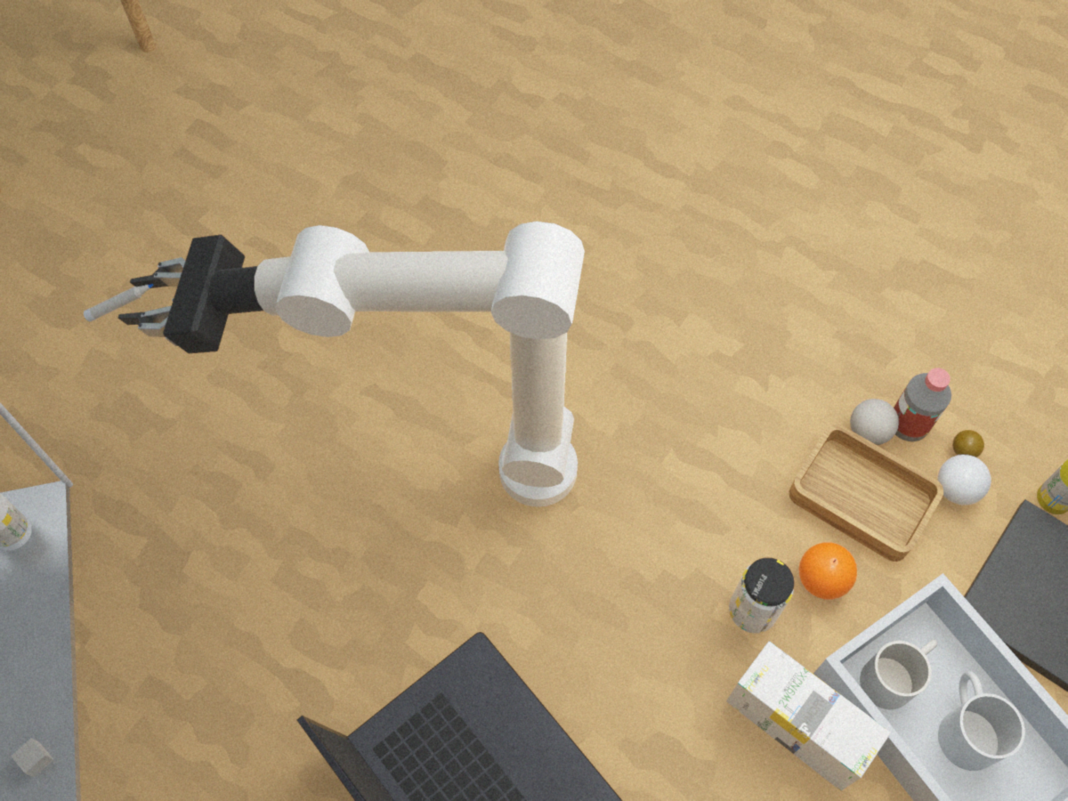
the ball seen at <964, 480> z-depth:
1.56 m
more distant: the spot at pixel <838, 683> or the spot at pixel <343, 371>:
The spot at pixel <343, 371>
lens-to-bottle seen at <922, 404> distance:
1.57 m
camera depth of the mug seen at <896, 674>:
1.50 m
